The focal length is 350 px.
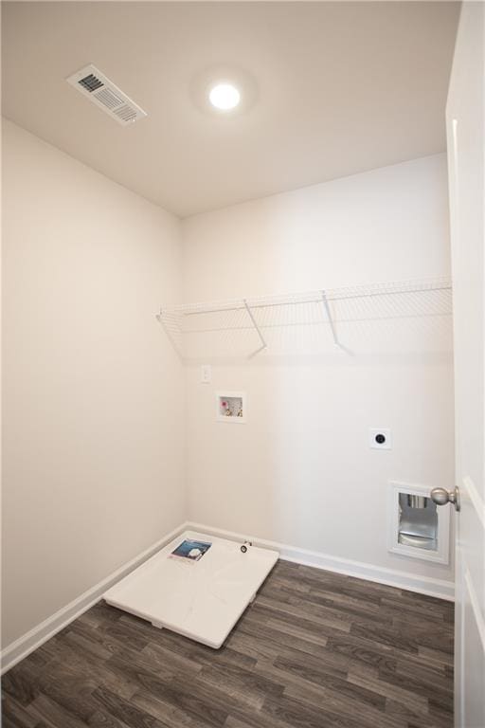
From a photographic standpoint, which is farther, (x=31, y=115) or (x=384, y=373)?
(x=384, y=373)

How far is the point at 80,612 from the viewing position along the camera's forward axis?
6.21 ft

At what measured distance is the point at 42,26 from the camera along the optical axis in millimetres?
1154

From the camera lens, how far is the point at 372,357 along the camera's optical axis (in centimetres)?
210

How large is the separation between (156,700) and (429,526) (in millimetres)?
1620

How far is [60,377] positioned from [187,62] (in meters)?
1.50

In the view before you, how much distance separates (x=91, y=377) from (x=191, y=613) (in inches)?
54.1

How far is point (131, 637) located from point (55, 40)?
2539mm

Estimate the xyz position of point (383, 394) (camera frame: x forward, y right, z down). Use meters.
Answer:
(2.07, 0.84, 0.18)

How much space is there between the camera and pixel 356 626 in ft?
5.82

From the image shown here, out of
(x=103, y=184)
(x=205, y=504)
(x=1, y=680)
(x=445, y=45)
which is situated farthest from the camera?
(x=205, y=504)

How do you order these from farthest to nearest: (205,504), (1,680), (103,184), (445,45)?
1. (205,504)
2. (103,184)
3. (1,680)
4. (445,45)

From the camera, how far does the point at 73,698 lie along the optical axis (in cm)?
142

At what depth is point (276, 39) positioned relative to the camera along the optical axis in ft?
4.00

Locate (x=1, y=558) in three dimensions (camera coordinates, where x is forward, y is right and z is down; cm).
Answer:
(151, -105, 84)

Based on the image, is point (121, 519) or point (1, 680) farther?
point (121, 519)

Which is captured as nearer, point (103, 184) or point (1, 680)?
point (1, 680)

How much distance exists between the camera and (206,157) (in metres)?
1.92

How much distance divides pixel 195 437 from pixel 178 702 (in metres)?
1.54

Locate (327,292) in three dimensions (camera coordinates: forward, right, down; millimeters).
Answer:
(2129, 519, -438)

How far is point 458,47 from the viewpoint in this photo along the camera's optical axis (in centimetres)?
95

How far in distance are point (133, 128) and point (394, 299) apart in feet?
5.38

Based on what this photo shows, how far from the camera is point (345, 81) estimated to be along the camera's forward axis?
1.41 meters
